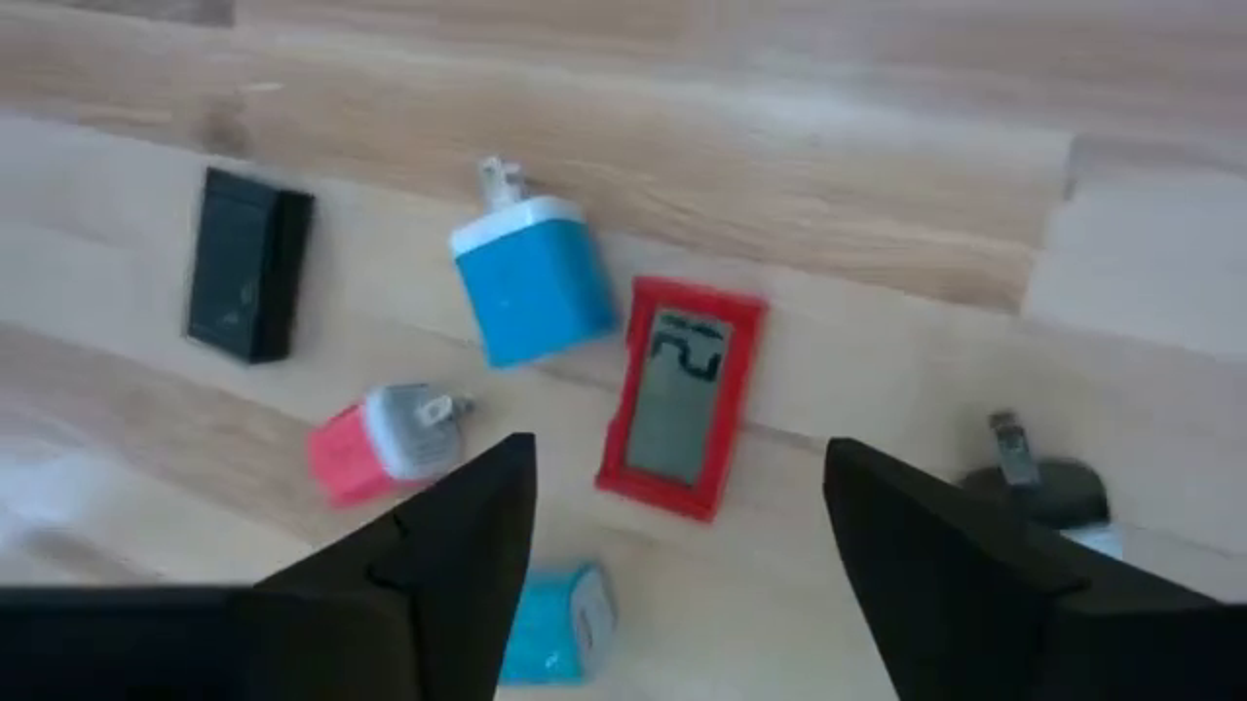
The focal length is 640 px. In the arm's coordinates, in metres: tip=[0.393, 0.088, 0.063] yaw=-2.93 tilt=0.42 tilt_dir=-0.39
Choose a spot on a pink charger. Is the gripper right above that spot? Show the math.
Pink charger: pixel (380, 439)
Where the gripper would land: (746, 398)
Gap right in the picture ≈ -0.102 m
Gap up in the picture ≈ -0.016 m
Picture right, in the arm's axes = (cos(yaw), sin(yaw)) = (cos(-2.93), sin(-2.93)) = (-0.978, -0.210)
Picture up, in the arm's axes = (-sin(yaw), cos(yaw)) = (0.210, -0.978)
Move = gap right × picture right + gap up × picture up = -0.102 × (-0.978, -0.210) + (-0.016) × (0.210, -0.978) = (0.096, 0.037) m
Target = tip + move = (0.393, 0.088) + (0.096, 0.037) = (0.489, 0.125) m
Length of the move = √(0.096² + 0.037²) = 0.103 m
Lined up (within 0.02 m)? 0.103 ≥ 0.02, so no
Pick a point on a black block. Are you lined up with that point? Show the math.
Black block: pixel (248, 263)
Where the gripper would land: (746, 398)
Gap right in the picture ≈ -0.168 m
Gap up in the picture ≈ 0.036 m
Picture right, in the arm's axes = (cos(yaw), sin(yaw)) = (cos(-2.93), sin(-2.93)) = (-0.978, -0.210)
Picture up, in the arm's axes = (-sin(yaw), cos(yaw)) = (0.210, -0.978)
Move = gap right × picture right + gap up × picture up = -0.168 × (-0.978, -0.210) + 0.036 × (0.210, -0.978) = (0.172, 0.000) m
Target = tip + move = (0.393, 0.088) + (0.172, 0.000) = (0.565, 0.088) m
Length of the move = √(0.172² + 0.000²) = 0.172 m
Lined up (within 0.02 m)? 0.172 ≥ 0.02, so no
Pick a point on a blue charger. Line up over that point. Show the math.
Blue charger: pixel (527, 289)
Where the gripper would land: (746, 398)
Gap right in the picture ≈ -0.053 m
Gap up in the picture ≈ 0.029 m
Picture right, in the arm's axes = (cos(yaw), sin(yaw)) = (cos(-2.93), sin(-2.93)) = (-0.978, -0.210)
Picture up, in the arm's axes = (-sin(yaw), cos(yaw)) = (0.210, -0.978)
Move = gap right × picture right + gap up × picture up = -0.053 × (-0.978, -0.210) + 0.029 × (0.210, -0.978) = (0.058, -0.017) m
Target = tip + move = (0.393, 0.088) + (0.058, -0.017) = (0.451, 0.071) m
Length of the move = √(0.058² + (-0.017)²) = 0.060 m
Already lined up (within 0.02 m)? 0.060 ≥ 0.02, so no
